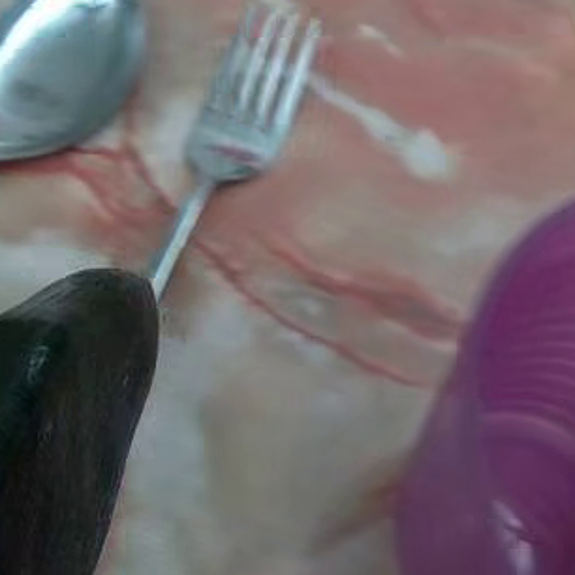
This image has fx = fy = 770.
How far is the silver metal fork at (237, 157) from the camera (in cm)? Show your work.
Physical span ≈ 2.2 cm
Opposite edges: (190, 137), (266, 170)
Span in the image = sqrt((266 - 190)^2 + (170 - 137)^2) = 83 px
Distance = focal length * physical span / span in the image = 770 * 2.2 / 83 = 20.4 cm
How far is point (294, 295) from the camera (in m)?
0.185
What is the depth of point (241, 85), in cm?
21.5
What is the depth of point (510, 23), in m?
0.251
